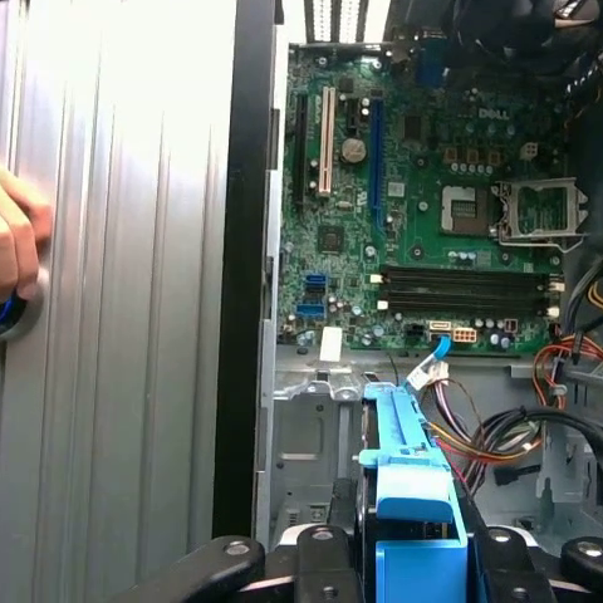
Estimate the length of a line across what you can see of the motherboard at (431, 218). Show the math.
True size ≈ 22.4 cm
Endpoints: (424, 348), (440, 78)
Size in pixels = sqrt((440 - 424)^2 + (348 - 78)^2) = 270 px
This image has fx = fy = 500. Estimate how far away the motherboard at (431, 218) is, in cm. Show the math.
Distance from the camera = focal length * true size / size in pixels = 500 * 22.4 / 270 = 41.5 cm
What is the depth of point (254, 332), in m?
0.243
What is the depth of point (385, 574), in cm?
11.1
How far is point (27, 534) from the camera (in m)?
0.394
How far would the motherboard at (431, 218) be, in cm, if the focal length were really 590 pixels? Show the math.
Distance from the camera = focal length * true size / size in pixels = 590 * 22.4 / 270 = 48.9 cm
